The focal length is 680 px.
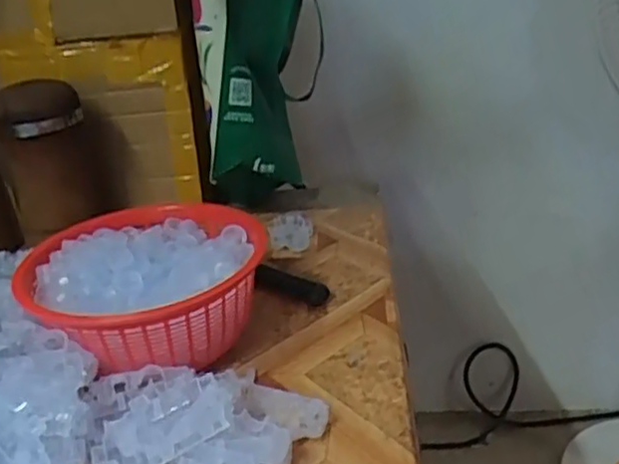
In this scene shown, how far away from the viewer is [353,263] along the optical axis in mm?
649

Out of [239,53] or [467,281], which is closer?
[239,53]

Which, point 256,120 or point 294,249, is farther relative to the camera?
point 256,120

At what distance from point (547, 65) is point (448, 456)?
2.706 ft

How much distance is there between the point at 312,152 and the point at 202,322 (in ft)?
2.510

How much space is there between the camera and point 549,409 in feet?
4.944

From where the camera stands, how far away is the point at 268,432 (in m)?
0.402

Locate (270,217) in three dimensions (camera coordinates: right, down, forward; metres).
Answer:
(-0.044, -0.016, 0.769)

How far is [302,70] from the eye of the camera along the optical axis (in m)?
0.885

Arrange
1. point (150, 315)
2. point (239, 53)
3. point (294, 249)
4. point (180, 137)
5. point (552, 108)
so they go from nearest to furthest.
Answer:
point (150, 315) → point (239, 53) → point (294, 249) → point (180, 137) → point (552, 108)

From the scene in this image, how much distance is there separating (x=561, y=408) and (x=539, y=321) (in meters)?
0.214

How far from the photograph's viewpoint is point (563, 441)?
1440 millimetres

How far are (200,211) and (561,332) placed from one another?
1065 millimetres

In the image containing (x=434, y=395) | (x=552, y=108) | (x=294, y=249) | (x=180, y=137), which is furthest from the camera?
(x=434, y=395)

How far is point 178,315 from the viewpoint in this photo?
0.459 metres

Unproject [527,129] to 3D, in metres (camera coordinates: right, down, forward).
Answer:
(0.409, -0.192, 1.295)

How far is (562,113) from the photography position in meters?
1.315

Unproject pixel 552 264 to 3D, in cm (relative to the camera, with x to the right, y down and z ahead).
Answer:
(50.1, 6.7, 142.4)

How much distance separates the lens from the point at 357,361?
0.506 metres

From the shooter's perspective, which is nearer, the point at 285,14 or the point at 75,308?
the point at 75,308

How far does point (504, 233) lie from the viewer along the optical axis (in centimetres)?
137.0

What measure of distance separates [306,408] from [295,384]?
37 mm

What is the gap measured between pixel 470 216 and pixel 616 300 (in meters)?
0.389
